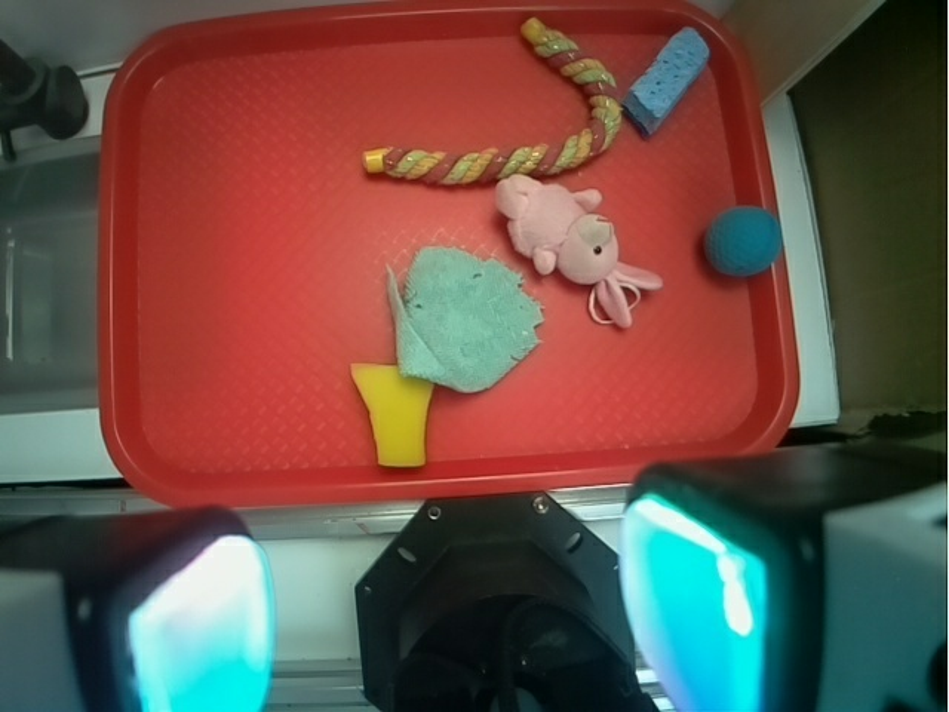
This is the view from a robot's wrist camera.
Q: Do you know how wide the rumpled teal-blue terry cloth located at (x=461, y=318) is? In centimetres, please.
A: roughly 8.8 cm
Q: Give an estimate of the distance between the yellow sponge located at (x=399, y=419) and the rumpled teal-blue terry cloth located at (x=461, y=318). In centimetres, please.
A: roughly 6.6 cm
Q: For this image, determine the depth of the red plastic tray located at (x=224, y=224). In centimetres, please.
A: roughly 28.9 cm
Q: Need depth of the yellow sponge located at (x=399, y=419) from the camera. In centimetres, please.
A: roughly 25.9 cm
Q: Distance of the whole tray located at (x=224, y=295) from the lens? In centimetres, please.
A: roughly 28.6 cm
